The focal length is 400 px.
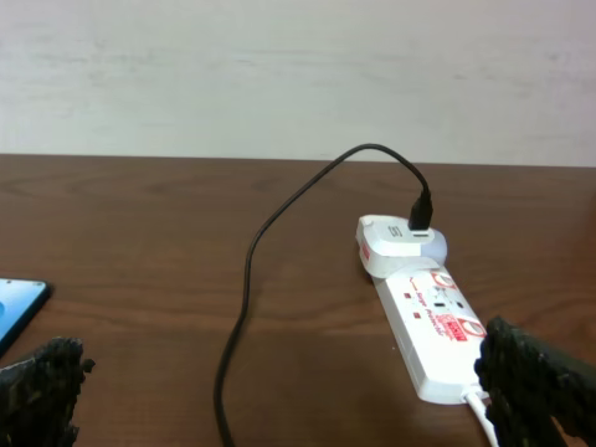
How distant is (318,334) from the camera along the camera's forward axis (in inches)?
12.87

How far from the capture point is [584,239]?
1.584 ft

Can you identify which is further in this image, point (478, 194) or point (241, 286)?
point (478, 194)

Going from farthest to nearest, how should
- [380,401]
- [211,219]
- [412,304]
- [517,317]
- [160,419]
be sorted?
[211,219] > [517,317] > [412,304] > [380,401] > [160,419]

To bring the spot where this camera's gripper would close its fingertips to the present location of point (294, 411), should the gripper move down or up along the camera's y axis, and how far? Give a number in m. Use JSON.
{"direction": "down", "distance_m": 0.090}

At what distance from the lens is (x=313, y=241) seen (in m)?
0.442

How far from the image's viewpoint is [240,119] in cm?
58.5

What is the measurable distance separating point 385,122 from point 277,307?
14.57 inches

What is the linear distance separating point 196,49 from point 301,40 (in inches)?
5.51

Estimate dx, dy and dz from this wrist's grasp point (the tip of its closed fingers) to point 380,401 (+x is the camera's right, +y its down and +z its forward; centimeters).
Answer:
(6.4, 8.7, 18.5)

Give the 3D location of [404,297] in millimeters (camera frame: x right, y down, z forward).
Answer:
(85, 60, 332)

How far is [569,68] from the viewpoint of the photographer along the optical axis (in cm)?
59.0

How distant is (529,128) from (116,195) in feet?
1.991

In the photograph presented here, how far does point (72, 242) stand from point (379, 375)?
331 millimetres

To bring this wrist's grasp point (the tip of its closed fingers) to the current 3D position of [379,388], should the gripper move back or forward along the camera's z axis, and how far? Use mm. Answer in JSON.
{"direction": "forward", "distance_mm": 195}

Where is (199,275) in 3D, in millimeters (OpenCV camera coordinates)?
(-95, 49, 380)

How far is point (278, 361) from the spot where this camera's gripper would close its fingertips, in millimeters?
218

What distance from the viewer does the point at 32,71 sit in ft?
1.708

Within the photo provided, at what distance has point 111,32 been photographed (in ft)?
1.661

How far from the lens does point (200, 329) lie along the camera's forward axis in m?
0.322

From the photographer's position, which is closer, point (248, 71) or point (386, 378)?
point (386, 378)

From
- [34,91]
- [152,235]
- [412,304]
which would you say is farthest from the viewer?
[34,91]

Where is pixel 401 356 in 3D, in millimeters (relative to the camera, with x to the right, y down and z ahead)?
(79, 102, 314)

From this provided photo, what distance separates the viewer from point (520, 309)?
0.369 m

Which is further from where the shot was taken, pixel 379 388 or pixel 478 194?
pixel 478 194

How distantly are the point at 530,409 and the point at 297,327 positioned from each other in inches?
10.27

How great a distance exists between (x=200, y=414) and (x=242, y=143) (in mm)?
423
